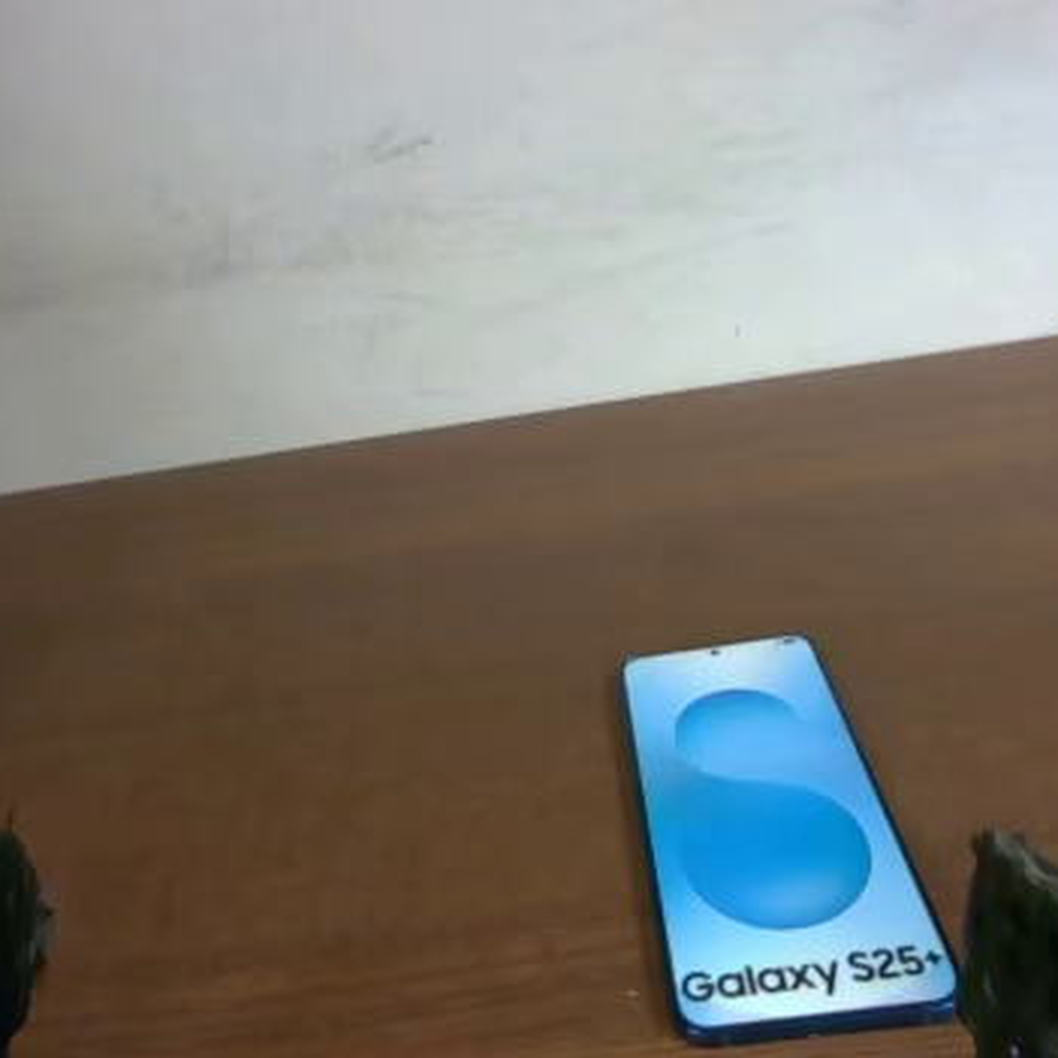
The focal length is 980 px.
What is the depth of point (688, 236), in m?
0.576
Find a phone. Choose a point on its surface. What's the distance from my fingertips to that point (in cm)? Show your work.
Where the fingertips would meet: at (510, 891), depth ≈ 9.5 cm
Phone: at (809, 950), depth ≈ 26.9 cm
Ahead = object depth - fingertip depth = 26.9 - 9.5 = 17.4 cm
Right of the fingertips ≈ 8.1 cm
Down from the fingertips ≈ 7.9 cm
Total distance = √(ahead² + right² + down²) = √(17.4² + 8.1² + 7.9²) = 20.8 cm
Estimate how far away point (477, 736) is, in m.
0.372
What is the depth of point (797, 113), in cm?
54.3
